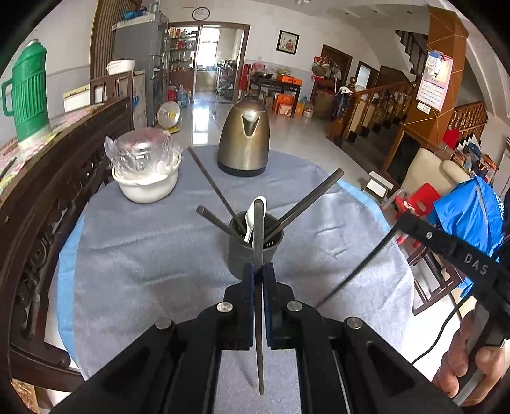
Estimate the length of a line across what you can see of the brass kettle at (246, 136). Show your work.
Physical size ~ 13.4 cm
Endpoints: (221, 132), (269, 140)
Size in pixels = sqrt((269 - 221)**2 + (140 - 132)**2) = 49 px
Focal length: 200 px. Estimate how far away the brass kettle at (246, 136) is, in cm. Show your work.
Distance = focal length * physical size / size in pixels = 200 * 13.4 / 49 = 54.7 cm
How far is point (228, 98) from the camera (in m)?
3.919
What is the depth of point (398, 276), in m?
0.373
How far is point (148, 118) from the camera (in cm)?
214.3
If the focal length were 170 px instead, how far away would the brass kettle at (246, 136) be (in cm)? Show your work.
Distance = focal length * physical size / size in pixels = 170 * 13.4 / 49 = 46.5 cm
